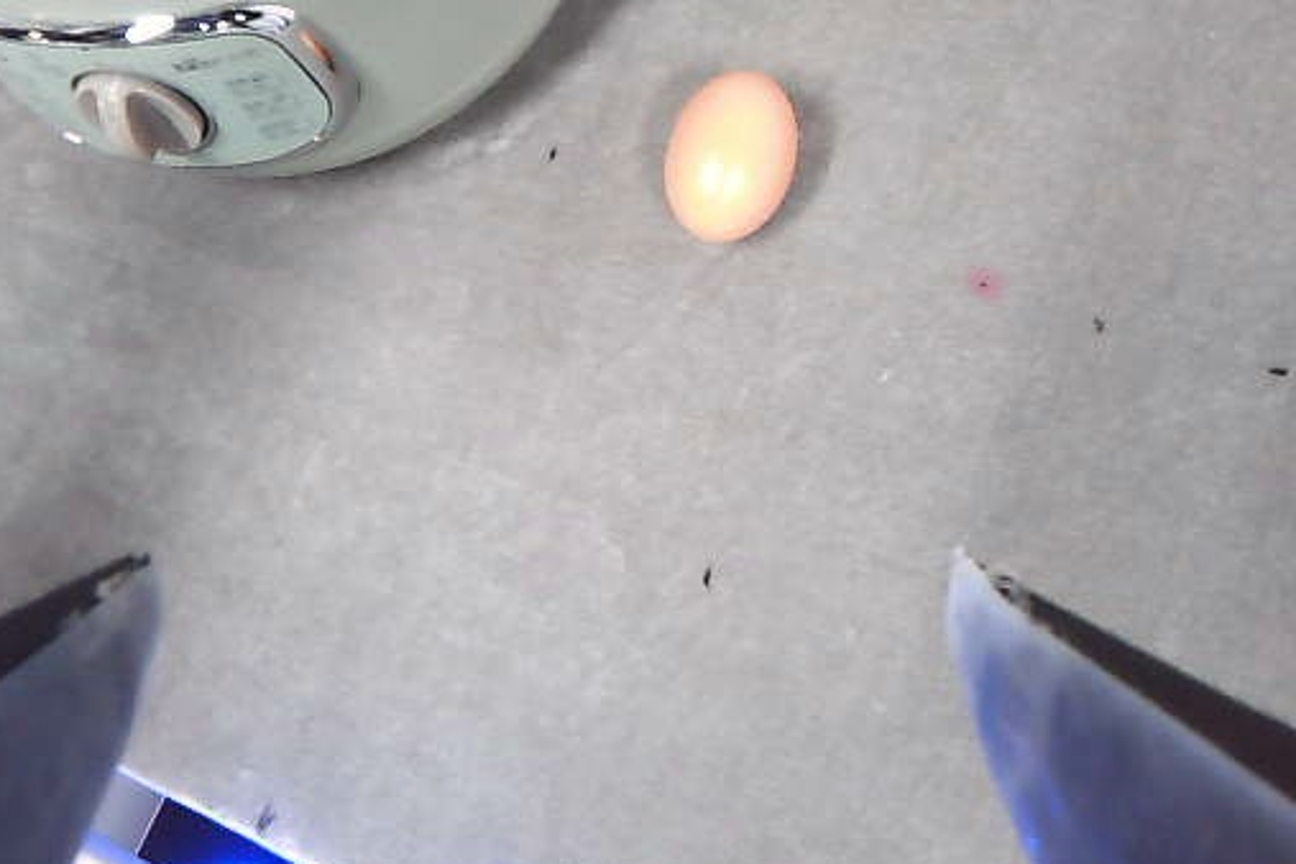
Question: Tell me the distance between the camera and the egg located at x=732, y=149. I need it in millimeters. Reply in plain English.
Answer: In camera coordinates, the egg located at x=732, y=149 has a depth of 373 millimetres.

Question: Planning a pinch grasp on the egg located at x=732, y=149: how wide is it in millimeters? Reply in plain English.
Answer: The egg located at x=732, y=149 is approximately 43 millimetres in width.

